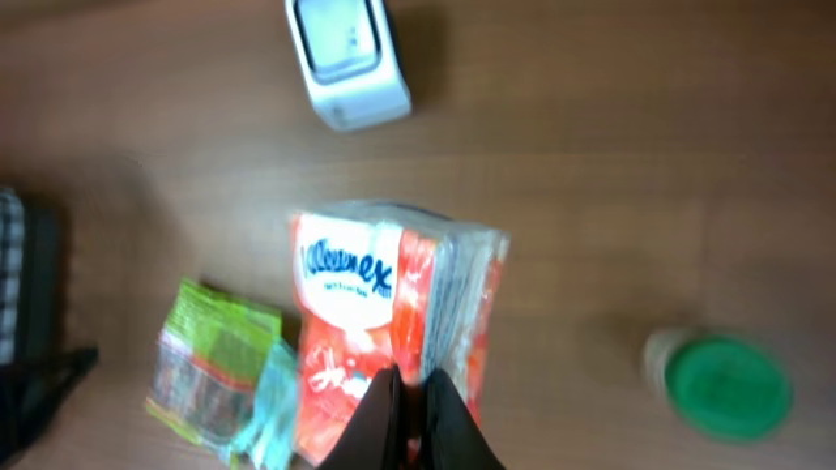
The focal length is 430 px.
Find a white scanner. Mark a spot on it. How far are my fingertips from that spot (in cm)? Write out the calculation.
Where the fingertips would meet: at (413, 389), depth ~ 9.5 cm
White scanner: at (358, 92), depth ~ 38.7 cm
Forward = object depth - fingertip depth = 38.7 - 9.5 = 29.2 cm
Right of the fingertips ~ -5.0 cm
Down from the fingertips ~ -16.5 cm
Distance = sqrt(forward**2 + right**2 + down**2) = sqrt(29.2**2 + (-5.0)**2 + (-16.5)**2) = 33.9 cm
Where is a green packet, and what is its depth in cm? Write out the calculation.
Location: (222, 330)
Edges: (185, 436), (233, 296)
Apparent span = sqrt((233 - 185)**2 + (436 - 296)**2) = 148 px
Real span ~ 16.1 cm
Depth = focal length * real span / apparent span = 430 * 16.1 / 148 = 46.8 cm
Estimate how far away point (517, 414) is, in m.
0.382
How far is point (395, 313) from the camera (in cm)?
9.2
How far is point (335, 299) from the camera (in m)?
0.104
